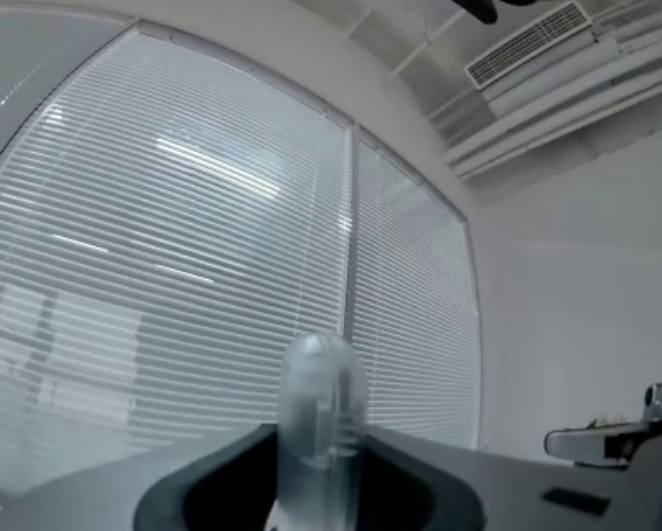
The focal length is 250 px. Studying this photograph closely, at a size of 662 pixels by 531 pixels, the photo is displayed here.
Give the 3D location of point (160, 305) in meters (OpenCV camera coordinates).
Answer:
(-0.355, 0.075, 0.443)

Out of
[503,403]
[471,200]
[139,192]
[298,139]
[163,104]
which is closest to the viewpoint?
[139,192]

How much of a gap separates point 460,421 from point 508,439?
18.49 inches

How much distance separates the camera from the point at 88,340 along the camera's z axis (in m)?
0.33

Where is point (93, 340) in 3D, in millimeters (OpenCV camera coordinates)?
(-454, 127, 335)

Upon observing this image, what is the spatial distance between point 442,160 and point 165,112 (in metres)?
1.65

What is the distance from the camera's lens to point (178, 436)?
14.69 inches

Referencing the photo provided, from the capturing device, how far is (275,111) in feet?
2.78

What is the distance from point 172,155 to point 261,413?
68.8 cm

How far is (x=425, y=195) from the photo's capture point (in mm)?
1369

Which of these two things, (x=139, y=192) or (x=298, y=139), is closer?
(x=139, y=192)

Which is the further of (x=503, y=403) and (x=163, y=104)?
(x=503, y=403)

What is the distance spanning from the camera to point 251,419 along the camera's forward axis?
480mm

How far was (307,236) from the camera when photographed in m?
0.75

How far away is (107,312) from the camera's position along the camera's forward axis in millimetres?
370

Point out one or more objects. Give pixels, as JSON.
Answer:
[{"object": "plastic bottle", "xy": [321, 446]}]

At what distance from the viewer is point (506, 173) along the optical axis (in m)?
1.75

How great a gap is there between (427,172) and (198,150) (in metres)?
1.25
